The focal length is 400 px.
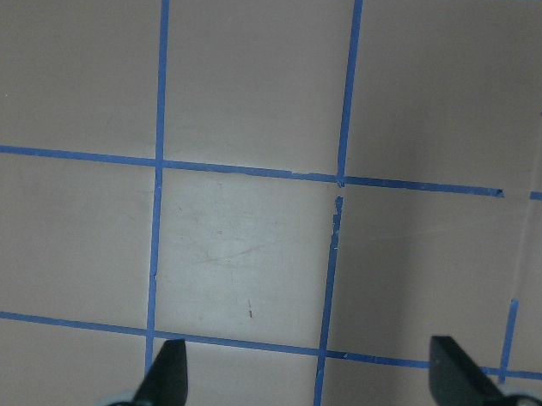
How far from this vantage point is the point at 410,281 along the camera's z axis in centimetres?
51.8

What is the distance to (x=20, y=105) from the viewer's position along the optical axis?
1.736 ft

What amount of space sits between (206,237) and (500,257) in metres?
0.38

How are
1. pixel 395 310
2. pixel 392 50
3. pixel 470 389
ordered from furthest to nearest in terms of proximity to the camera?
pixel 395 310 → pixel 392 50 → pixel 470 389

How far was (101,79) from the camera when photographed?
0.52 m

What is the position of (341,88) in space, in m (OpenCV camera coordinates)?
(0.088, -0.142, 0.495)

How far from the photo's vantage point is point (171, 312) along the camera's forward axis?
0.55 meters

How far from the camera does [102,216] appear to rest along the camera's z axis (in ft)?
1.77

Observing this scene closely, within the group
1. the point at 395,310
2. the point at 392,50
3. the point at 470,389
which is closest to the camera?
the point at 470,389

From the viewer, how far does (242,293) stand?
53.8 centimetres

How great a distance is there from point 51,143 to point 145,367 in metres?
0.33

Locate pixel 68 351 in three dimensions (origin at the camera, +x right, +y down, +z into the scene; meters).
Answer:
(-0.288, 0.211, 0.568)

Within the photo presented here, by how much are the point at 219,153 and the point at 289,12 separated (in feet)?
0.64

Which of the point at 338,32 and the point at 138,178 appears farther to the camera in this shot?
the point at 138,178

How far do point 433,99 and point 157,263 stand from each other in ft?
1.36

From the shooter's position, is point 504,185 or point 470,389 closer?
point 470,389

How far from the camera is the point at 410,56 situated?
19.03 inches

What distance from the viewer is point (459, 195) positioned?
499 millimetres

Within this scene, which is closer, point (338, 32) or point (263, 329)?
point (338, 32)

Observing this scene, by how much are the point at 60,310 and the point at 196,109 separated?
0.34 metres

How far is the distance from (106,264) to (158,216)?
0.10 m

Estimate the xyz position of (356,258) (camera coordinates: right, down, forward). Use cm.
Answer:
(11.1, 7.3, 52.0)

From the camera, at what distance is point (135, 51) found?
509 mm
